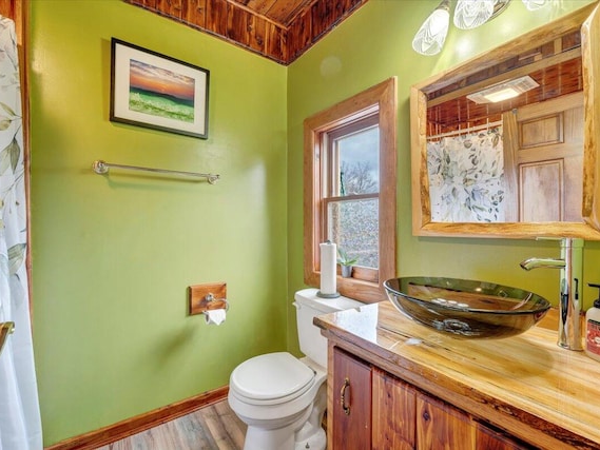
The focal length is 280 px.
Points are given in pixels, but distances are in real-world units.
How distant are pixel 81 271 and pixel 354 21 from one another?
2.01m

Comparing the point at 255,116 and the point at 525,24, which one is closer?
the point at 525,24

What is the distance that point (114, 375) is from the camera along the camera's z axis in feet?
4.88

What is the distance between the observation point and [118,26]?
4.88 ft

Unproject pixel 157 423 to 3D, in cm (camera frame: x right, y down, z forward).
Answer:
(-83, 115, 159)

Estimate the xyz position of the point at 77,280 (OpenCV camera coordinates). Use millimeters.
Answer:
(-1141, 287, 1390)

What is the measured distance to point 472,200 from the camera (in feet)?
3.71

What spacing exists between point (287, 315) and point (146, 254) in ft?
3.53

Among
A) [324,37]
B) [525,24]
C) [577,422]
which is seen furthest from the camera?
[324,37]

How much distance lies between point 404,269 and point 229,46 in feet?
5.81

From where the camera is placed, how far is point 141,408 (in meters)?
1.56

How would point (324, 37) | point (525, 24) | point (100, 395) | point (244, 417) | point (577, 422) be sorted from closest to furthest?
point (577, 422) → point (525, 24) → point (244, 417) → point (100, 395) → point (324, 37)

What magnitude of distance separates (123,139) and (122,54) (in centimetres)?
45

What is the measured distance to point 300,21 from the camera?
1.99 metres

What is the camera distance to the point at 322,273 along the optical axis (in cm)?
164

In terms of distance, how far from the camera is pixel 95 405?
144 cm

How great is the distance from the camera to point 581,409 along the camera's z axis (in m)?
0.54

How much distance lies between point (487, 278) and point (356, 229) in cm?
78

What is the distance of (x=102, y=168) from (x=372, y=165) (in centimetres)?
146

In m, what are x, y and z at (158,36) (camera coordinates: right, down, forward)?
(-0.82, -1.10, 1.60)

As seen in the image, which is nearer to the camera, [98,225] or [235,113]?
[98,225]

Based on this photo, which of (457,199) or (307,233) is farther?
(307,233)

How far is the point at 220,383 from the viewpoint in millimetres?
1837
